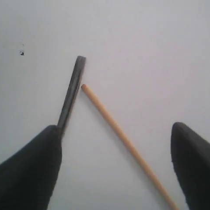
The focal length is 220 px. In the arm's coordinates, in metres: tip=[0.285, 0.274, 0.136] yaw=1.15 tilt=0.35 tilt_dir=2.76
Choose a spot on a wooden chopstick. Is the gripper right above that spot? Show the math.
Wooden chopstick: pixel (123, 136)
Going straight down, the gripper lands at: (112, 122)
Offset right in the picture ≈ 0.013 m
Offset up in the picture ≈ -0.016 m
Picture right, in the arm's axes = (cos(yaw), sin(yaw)) = (cos(1.15), sin(1.15)) = (0.408, 0.913)
Picture up, in the arm's axes = (-sin(yaw), cos(yaw)) = (-0.913, 0.408)
Move = offset right × picture right + offset up × picture up = 0.013 × (0.408, 0.913) + (-0.016) × (-0.913, 0.408) = (0.020, 0.005) m
Target = tip + move = (0.285, 0.274) + (0.020, 0.005) = (0.305, 0.279) m
Distance to move = √(0.020² + 0.005²) = 0.021 m
Lined up (within 0.02 m)? 0.021 ≥ 0.02, so no
